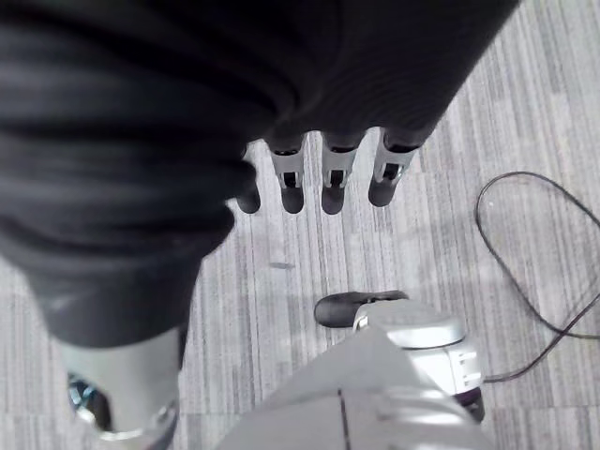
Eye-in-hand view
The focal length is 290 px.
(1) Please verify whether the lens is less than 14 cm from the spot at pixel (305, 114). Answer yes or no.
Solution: yes
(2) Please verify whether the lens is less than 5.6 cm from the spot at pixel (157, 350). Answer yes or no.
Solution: no
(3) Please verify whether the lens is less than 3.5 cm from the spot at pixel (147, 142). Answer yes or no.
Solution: no
